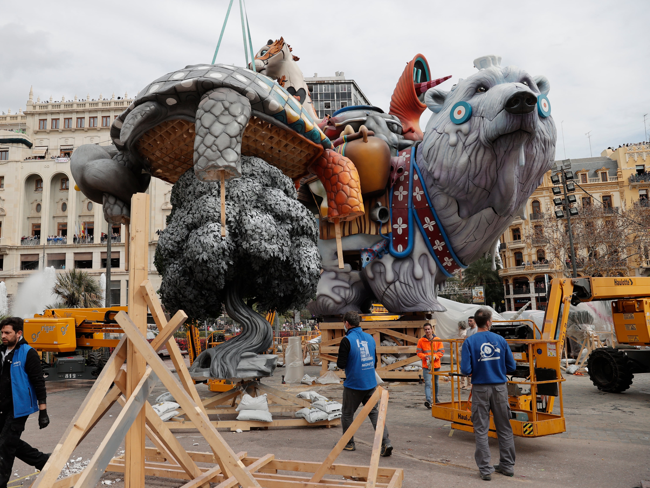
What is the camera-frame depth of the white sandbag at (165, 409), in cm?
673.0
